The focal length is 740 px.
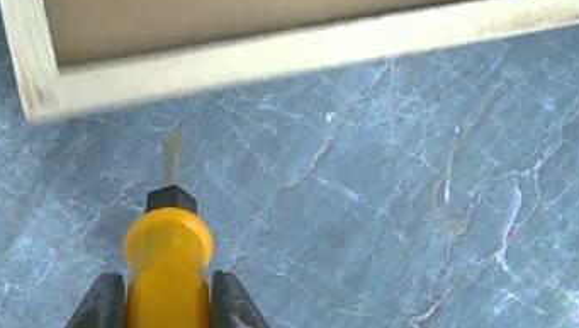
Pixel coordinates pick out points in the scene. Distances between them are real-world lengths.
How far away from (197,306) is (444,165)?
8.44 inches

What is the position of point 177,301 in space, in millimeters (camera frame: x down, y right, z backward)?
(24, -20, -128)

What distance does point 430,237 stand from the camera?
33.2cm

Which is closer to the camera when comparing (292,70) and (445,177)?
(292,70)

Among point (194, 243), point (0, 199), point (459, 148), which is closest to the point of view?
point (194, 243)

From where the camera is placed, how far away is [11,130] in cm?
27.1

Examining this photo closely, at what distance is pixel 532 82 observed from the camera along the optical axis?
0.33 meters

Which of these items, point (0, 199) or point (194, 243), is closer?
point (194, 243)

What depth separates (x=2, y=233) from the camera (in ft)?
0.92

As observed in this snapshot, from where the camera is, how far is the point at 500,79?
1.058ft

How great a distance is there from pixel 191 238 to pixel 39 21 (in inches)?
5.49

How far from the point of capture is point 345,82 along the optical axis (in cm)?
30.4

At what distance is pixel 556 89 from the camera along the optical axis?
33.1 cm

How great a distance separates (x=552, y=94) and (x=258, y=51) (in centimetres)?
13.3

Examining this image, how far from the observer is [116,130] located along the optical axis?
0.928 ft

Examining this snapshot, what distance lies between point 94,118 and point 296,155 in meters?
0.08

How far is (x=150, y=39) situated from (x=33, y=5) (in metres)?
0.04

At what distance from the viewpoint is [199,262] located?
0.14 m

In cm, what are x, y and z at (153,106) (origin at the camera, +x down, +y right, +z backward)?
(-2.3, -5.4, -28.5)

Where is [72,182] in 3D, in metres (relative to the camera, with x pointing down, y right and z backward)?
(0.007, -0.086, -0.283)

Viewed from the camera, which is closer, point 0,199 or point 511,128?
point 0,199

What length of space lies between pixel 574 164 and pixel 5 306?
0.25 metres

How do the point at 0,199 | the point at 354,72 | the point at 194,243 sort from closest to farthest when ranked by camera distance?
the point at 194,243 < the point at 0,199 < the point at 354,72
